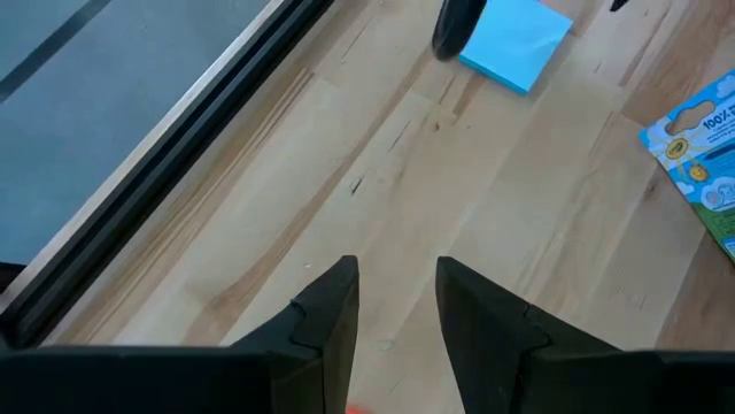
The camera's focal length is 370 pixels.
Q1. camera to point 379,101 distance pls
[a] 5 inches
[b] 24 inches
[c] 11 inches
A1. c

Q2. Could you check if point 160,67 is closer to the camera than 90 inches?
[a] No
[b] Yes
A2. b

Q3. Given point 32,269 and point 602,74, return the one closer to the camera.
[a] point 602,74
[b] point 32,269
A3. b

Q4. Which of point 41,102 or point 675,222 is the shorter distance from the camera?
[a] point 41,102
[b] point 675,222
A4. b

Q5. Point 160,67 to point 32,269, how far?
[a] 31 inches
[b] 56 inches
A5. b

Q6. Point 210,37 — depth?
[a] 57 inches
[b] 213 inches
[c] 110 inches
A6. a

